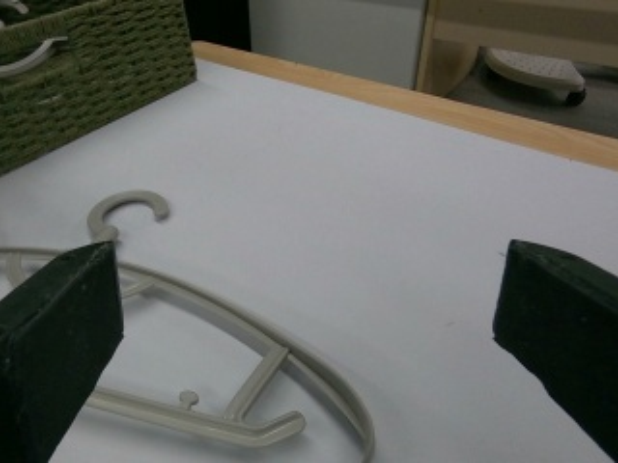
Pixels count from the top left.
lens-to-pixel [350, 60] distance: 157.5 centimetres
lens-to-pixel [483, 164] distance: 37.8 centimetres
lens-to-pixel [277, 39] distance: 168.4 centimetres
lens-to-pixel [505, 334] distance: 9.5 centimetres
